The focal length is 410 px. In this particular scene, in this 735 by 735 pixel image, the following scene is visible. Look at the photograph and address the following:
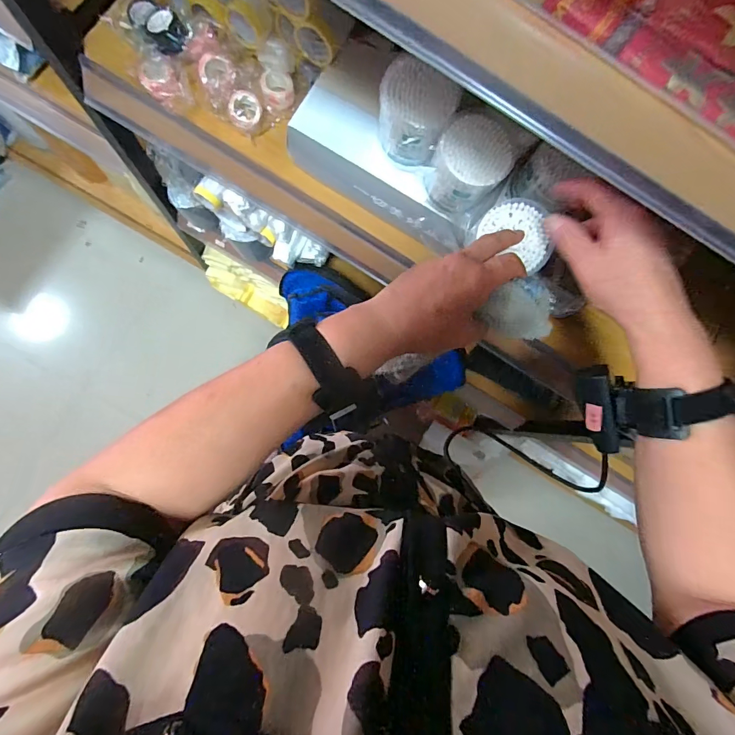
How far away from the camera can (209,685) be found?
15.2 cm

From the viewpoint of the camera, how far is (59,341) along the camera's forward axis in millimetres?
1568

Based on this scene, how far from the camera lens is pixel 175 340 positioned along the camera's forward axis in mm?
1671

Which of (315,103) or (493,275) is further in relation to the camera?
(315,103)

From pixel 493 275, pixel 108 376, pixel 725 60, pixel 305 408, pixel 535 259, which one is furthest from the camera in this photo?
pixel 108 376

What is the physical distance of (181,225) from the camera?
0.880 metres

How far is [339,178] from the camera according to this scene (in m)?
0.488

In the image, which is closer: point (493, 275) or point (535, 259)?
point (493, 275)

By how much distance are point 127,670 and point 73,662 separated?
0.086 ft

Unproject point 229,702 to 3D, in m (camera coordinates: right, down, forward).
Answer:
(-0.050, 0.121, 0.147)

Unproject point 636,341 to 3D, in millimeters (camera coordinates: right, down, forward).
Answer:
(197, -19, 297)

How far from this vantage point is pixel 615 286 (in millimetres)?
301

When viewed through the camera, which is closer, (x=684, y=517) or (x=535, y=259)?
(x=684, y=517)

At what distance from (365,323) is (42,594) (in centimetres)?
22.3

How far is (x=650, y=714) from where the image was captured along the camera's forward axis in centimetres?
17.8

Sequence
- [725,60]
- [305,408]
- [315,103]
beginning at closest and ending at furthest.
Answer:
[725,60]
[305,408]
[315,103]

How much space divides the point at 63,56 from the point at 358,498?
609mm

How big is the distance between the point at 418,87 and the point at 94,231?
1.379 meters

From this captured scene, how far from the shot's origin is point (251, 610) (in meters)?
0.178

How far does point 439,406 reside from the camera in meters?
1.113

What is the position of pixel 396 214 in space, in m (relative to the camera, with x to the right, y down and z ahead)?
(0.035, -0.181, 0.482)

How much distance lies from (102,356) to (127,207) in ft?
2.203

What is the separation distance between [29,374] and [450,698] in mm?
1981
